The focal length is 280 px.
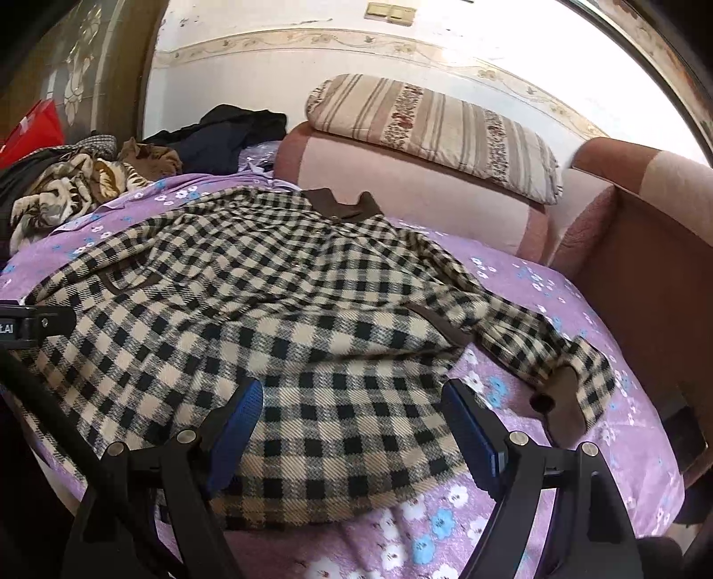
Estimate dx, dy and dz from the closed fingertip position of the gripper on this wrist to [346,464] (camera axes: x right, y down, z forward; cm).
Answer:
(-0.4, 6.2, 2.1)

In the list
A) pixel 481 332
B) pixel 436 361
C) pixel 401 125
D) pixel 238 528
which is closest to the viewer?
pixel 238 528

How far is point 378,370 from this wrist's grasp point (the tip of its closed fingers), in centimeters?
9.6

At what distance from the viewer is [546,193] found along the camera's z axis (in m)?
0.570

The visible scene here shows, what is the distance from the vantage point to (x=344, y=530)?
0.122 meters

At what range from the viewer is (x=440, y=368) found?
223 mm

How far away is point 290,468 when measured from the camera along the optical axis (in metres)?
0.142

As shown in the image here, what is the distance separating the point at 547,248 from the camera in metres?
0.663

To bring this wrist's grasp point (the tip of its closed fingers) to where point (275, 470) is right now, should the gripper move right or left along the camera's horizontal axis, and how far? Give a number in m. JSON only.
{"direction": "left", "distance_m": 0.047}

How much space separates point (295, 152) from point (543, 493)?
0.824m

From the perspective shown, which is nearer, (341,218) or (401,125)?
(341,218)

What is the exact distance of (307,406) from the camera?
18.3 centimetres

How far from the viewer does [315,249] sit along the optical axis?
1.234ft

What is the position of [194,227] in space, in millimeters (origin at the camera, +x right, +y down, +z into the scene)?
(-205, -103, 305)

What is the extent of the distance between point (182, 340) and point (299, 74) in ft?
3.389

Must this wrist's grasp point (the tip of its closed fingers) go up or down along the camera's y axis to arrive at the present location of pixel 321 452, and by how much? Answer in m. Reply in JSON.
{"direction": "down", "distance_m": 0.056}

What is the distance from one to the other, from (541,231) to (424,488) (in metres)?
0.784

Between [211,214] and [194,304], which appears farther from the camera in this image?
[211,214]

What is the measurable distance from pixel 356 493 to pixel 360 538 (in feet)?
0.104

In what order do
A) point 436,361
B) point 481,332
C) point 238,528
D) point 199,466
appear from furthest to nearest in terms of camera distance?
point 481,332
point 436,361
point 238,528
point 199,466

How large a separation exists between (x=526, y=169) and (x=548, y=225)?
0.200 metres

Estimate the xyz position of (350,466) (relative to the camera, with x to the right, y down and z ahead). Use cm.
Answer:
(-0.1, 9.9, 14.9)

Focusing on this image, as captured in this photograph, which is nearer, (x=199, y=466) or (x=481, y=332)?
(x=199, y=466)

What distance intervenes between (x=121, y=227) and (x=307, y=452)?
1.579 feet

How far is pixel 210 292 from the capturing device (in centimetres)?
25.3

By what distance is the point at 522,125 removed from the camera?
639 mm

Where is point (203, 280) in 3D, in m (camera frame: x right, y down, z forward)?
(-0.151, -0.026, 0.249)
